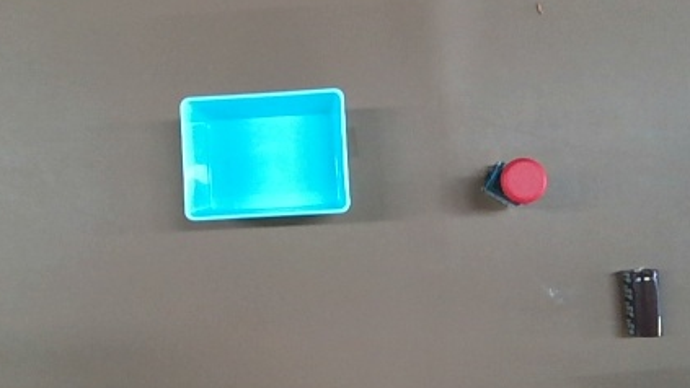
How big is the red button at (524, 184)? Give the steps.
Physical size ≈ 3.8 cm
Edges: (524, 158), (524, 204)
Apparent size = 204 − 158 = 46 px
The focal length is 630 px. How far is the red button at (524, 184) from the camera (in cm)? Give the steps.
Depth = focal length × physical size ÷ apparent size = 630 × 3.8 ÷ 46 = 52.0 cm
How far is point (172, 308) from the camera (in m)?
0.620
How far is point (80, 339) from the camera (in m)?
0.622
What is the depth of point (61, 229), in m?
0.628
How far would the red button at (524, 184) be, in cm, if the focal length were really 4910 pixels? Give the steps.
Depth = focal length × physical size ÷ apparent size = 4910 × 3.8 ÷ 46 = 405.6 cm
